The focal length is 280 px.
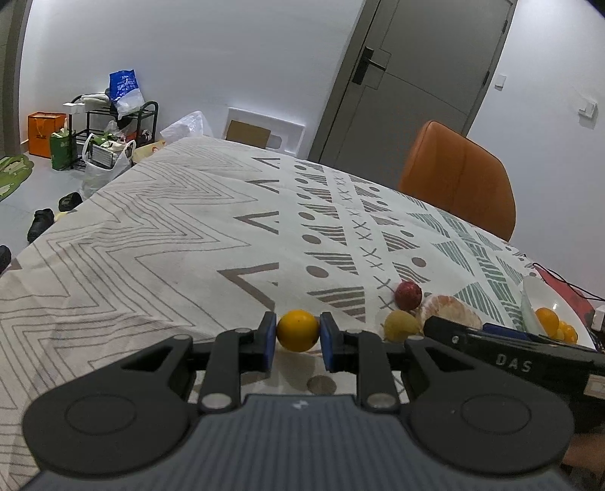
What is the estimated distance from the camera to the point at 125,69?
1.25 m

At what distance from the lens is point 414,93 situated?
4.418 ft

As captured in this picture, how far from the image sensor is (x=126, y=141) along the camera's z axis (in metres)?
1.26

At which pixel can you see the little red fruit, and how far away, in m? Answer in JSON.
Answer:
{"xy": [407, 295], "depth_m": 0.221}

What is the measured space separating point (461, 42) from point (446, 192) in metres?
1.26

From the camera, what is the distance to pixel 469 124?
55.14 inches

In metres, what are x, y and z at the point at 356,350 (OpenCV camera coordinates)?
(0.021, 0.036, 0.099)

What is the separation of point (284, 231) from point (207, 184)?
0.11 metres

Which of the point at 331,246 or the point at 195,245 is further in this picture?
the point at 331,246

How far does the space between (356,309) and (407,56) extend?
163.2cm

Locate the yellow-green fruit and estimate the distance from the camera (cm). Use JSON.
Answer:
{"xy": [402, 326], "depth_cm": 19.0}

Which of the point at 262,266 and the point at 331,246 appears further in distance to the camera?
the point at 331,246

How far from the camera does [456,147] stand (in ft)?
2.21

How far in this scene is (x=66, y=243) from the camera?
0.16 meters

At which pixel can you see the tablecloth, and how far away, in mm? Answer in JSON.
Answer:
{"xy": [159, 242], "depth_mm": 199}

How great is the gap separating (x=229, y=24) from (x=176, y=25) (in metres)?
0.33

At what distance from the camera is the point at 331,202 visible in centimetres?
34.2

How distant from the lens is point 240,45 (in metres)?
1.23

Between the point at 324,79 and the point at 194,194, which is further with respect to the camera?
the point at 324,79

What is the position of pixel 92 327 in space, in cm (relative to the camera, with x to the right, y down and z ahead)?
(-12.0, 4.3, 12.7)
